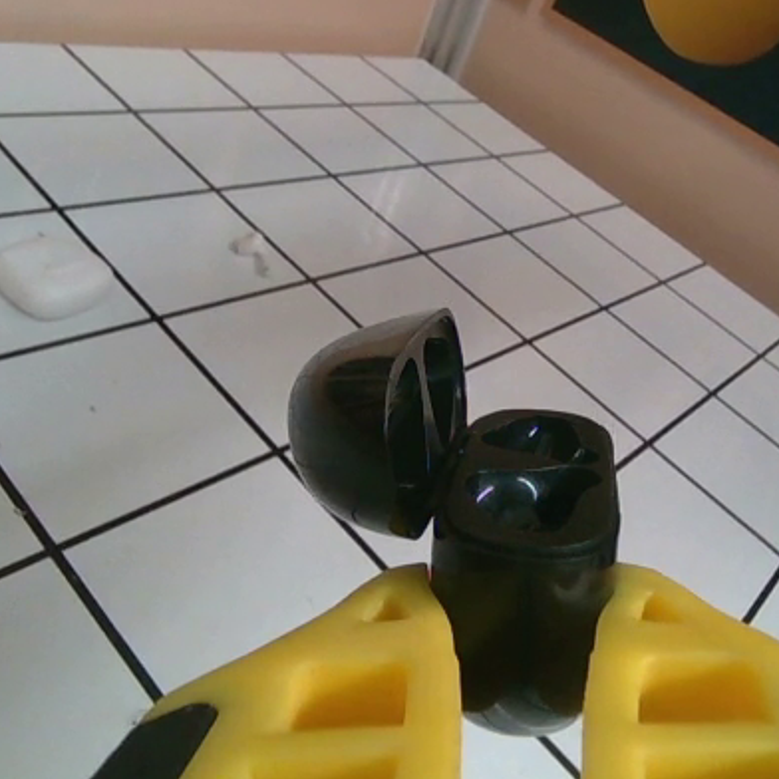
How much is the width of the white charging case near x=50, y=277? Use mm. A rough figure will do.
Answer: I'd estimate 46 mm.
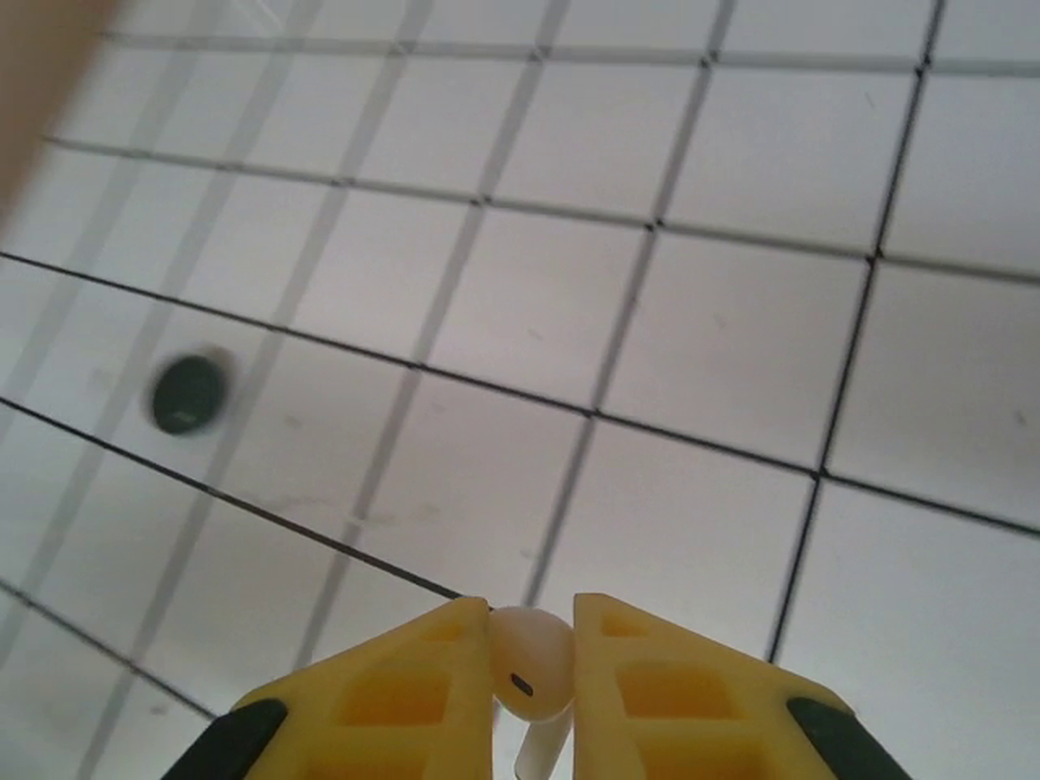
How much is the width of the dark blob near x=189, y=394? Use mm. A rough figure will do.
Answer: I'd estimate 46 mm.
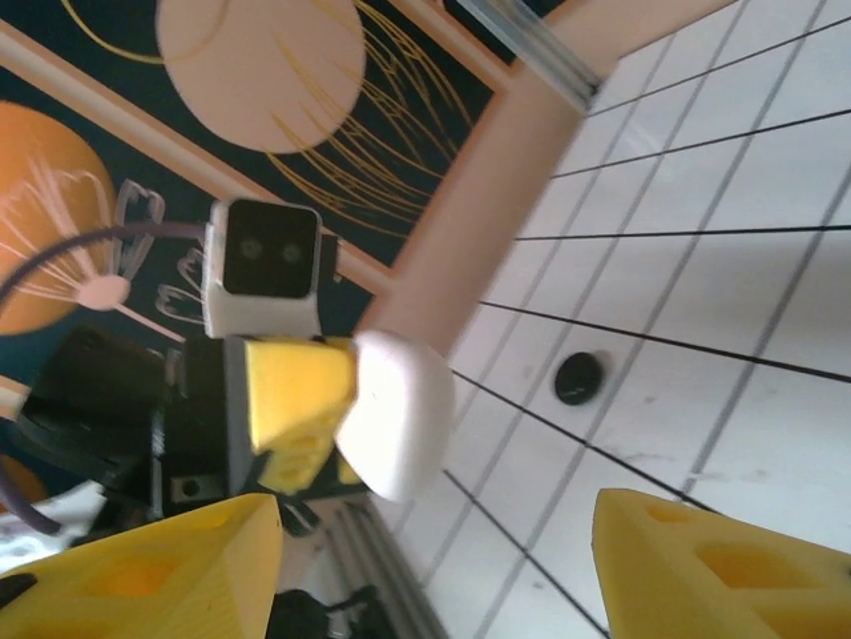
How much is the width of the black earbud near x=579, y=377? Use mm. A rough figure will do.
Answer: I'd estimate 47 mm.
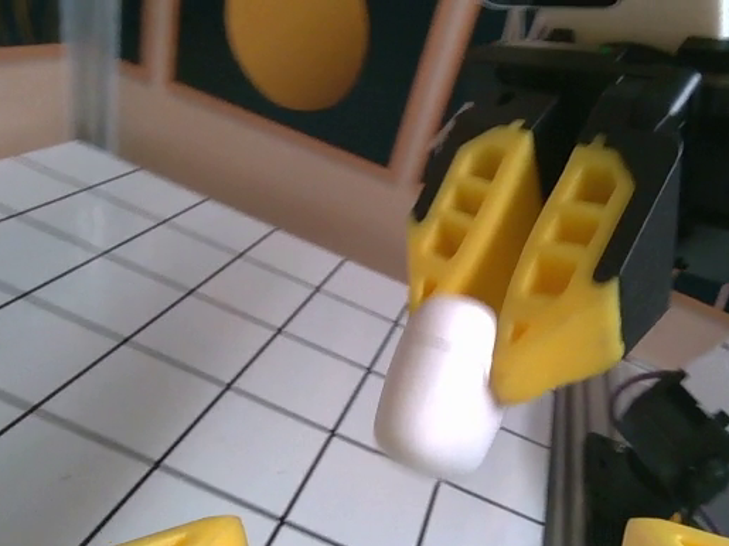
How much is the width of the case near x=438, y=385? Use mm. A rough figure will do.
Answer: I'd estimate 26 mm.
